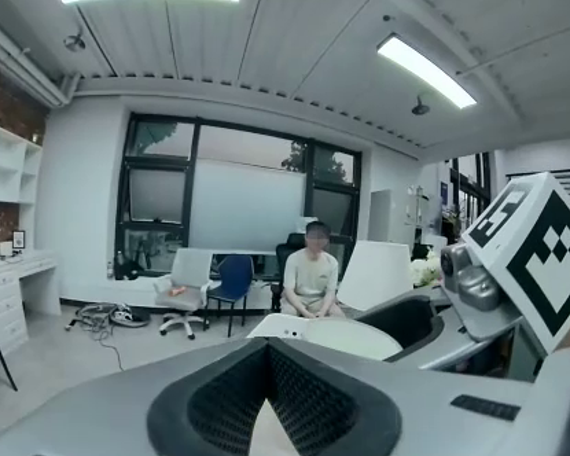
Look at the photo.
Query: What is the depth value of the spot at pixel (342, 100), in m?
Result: approximately 2.475 m
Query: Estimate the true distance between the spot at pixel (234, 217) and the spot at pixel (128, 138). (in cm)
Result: approximately 180.9 cm
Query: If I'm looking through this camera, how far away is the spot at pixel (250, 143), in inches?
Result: approximately 110.7 in
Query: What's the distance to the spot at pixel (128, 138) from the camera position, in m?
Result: approximately 2.193 m
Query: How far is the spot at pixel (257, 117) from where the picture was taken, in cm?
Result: approximately 257.6 cm
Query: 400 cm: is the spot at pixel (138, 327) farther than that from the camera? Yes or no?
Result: no
